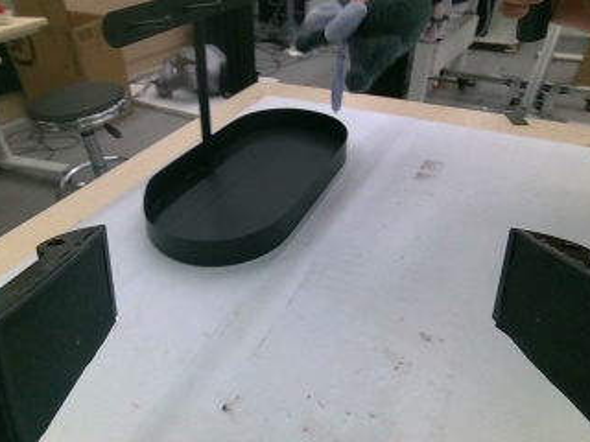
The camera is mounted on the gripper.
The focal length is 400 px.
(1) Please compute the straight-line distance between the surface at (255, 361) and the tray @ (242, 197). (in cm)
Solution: 20.0
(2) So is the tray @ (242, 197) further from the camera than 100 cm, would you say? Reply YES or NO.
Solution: NO.
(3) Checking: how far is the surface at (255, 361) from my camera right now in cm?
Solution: 27.0
